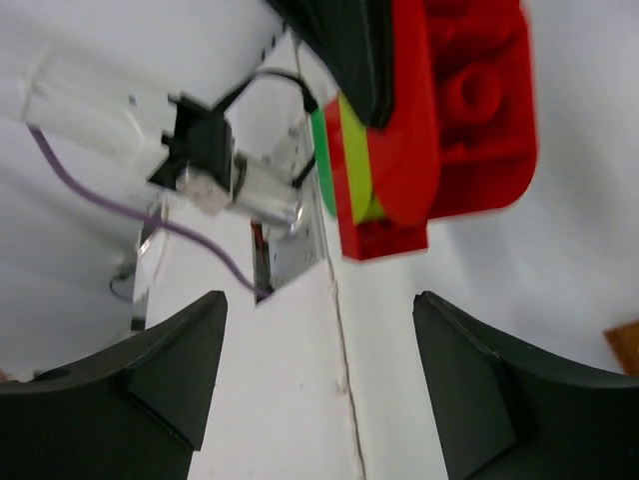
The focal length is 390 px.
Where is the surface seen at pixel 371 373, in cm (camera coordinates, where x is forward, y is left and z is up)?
(31.6, -3.6, -10.3)

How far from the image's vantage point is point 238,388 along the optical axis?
45.1 centimetres

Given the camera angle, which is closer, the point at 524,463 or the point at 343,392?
the point at 524,463

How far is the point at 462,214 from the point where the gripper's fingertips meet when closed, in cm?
6.3

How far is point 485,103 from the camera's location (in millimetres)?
97

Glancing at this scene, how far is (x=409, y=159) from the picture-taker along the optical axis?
10.3cm

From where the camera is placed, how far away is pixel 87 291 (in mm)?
1310

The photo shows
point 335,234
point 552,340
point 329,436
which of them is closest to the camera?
point 552,340

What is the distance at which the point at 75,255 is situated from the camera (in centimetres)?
115.8

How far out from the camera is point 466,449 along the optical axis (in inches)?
3.85

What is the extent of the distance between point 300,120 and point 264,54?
0.26m

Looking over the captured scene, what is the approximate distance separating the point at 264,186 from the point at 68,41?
19.19 inches

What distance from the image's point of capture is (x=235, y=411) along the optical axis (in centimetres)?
44.4

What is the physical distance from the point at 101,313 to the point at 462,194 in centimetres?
160.0

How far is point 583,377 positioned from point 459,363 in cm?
3.4

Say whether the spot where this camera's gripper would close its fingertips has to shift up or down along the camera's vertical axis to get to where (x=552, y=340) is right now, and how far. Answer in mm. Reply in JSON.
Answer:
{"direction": "down", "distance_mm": 33}

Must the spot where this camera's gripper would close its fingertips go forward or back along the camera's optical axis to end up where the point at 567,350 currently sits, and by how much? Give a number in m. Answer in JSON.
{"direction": "forward", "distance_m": 0.068}

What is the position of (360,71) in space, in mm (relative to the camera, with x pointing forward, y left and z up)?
(106, -9, 47)

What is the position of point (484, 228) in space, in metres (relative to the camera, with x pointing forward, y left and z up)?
(0.274, -0.110, 0.011)

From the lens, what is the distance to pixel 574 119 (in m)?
0.25

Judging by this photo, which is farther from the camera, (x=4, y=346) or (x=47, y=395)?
(x=4, y=346)

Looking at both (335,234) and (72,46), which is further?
(72,46)

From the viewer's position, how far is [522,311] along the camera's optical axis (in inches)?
9.46

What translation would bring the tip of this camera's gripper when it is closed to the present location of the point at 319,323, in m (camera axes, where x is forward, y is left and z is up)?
(0.224, 0.004, -0.053)

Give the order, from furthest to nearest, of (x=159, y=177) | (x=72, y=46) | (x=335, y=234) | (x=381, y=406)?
(x=72, y=46), (x=335, y=234), (x=159, y=177), (x=381, y=406)

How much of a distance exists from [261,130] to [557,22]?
397 millimetres

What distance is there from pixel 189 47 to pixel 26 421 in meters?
0.73
